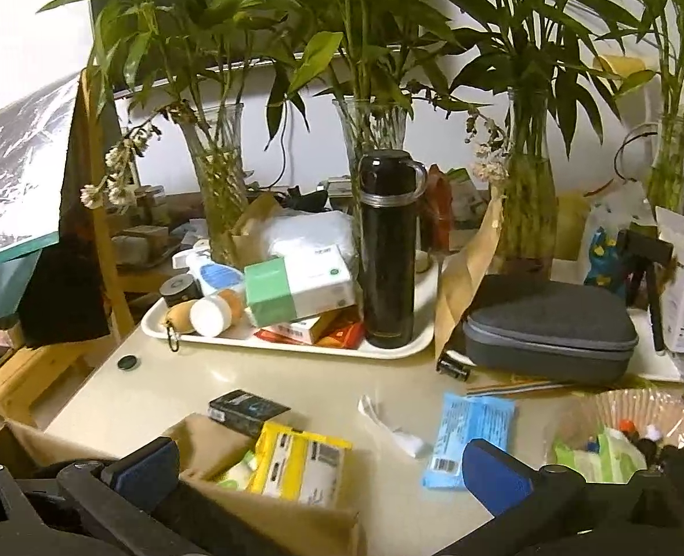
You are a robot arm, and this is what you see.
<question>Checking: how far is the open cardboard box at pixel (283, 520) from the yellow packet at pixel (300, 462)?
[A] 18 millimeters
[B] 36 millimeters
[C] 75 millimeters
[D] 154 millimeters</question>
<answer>[D] 154 millimeters</answer>
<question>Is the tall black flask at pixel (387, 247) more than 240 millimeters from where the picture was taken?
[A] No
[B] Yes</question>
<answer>[B] Yes</answer>
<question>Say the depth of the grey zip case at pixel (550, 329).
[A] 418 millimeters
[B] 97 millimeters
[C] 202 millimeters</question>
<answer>[A] 418 millimeters</answer>
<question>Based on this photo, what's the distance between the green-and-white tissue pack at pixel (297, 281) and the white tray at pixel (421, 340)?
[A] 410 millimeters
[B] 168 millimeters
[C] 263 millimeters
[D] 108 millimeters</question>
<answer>[B] 168 millimeters</answer>
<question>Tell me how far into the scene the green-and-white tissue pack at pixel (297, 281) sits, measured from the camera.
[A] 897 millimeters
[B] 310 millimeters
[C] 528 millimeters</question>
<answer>[C] 528 millimeters</answer>
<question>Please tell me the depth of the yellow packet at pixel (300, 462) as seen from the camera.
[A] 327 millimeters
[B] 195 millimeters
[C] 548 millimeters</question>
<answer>[A] 327 millimeters</answer>
